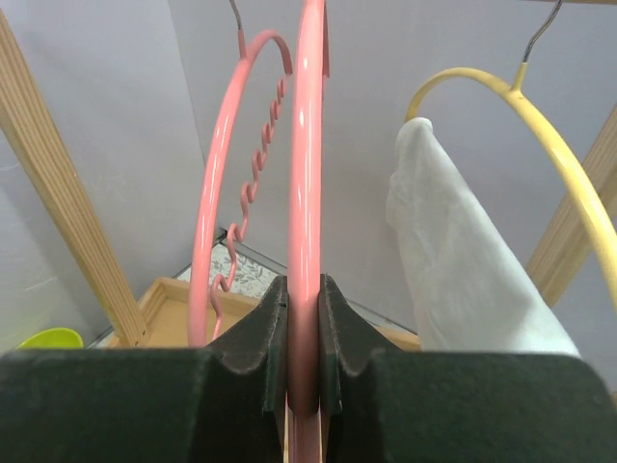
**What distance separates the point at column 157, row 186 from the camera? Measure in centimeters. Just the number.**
69.5

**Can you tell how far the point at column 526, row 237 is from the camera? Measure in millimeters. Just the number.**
480

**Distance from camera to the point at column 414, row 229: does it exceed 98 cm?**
no

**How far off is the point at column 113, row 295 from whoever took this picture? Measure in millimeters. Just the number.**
545

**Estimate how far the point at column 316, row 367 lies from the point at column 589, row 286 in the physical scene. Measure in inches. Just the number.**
20.5

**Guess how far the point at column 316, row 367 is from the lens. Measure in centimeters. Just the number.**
11.1

